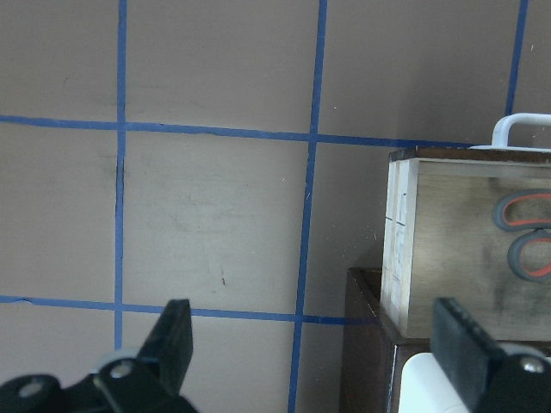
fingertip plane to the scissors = 0.237m.
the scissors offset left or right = 0.203m right.
